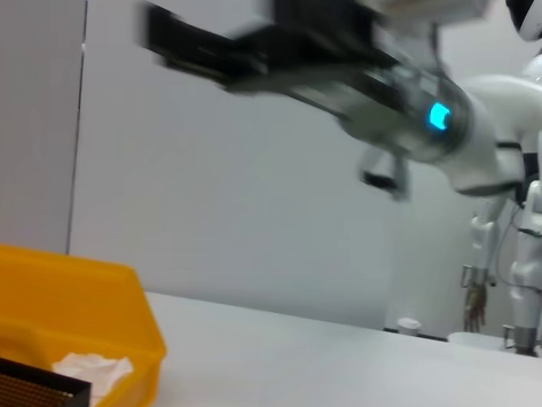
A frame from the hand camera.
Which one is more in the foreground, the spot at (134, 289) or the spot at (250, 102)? The spot at (134, 289).
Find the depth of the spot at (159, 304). 81.7 cm.
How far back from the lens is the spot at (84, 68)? 82.6 cm.
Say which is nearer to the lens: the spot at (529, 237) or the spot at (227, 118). The spot at (227, 118).
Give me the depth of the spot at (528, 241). 182.0 cm.
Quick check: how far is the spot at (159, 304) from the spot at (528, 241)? 127.7 cm.
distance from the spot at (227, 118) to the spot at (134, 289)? 34.1 cm.
